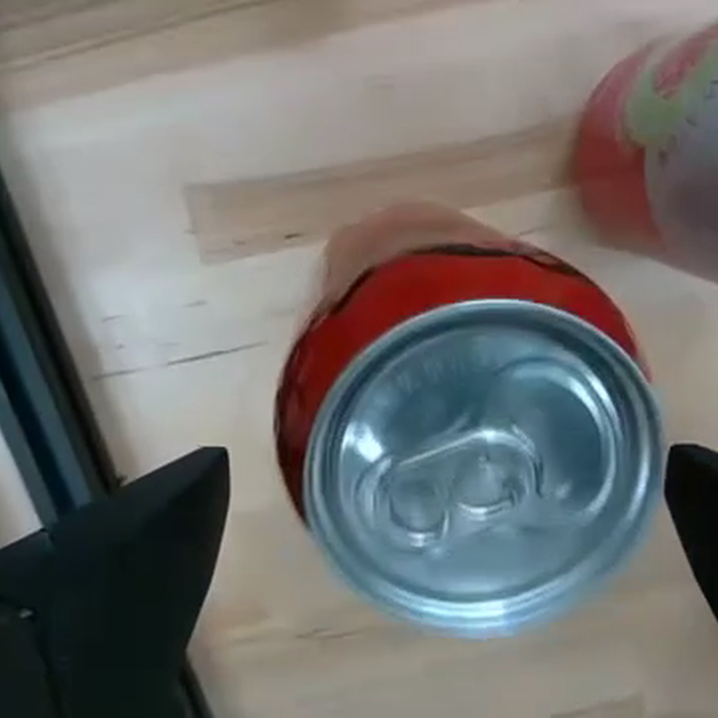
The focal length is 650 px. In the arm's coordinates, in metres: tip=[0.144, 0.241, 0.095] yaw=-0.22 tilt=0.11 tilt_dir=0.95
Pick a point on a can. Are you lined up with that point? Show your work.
Can: at (473, 449)
Spot straight below the gripper: (454, 477)
Gap right in the image ~ 0.001 m
Gap up in the image ~ 0.009 m
Image right, in the arm's axes = (cos(yaw), sin(yaw)) = (cos(-0.22), sin(-0.22)) = (0.976, -0.218)
Image up, in the arm's axes = (-sin(yaw), cos(yaw)) = (0.218, 0.976)
Move = gap right * image right + gap up * image up = 0.001 * (0.976, -0.218) + 0.009 * (0.218, 0.976) = (0.003, 0.009) m
Target = tip + move = (0.144, 0.241) + (0.003, 0.009) = (0.147, 0.250) m
Distance to move = sqrt(0.003**2 + 0.009**2) = 0.009 m
Lined up (within 0.02 m)? 0.009 < 0.02, so yes
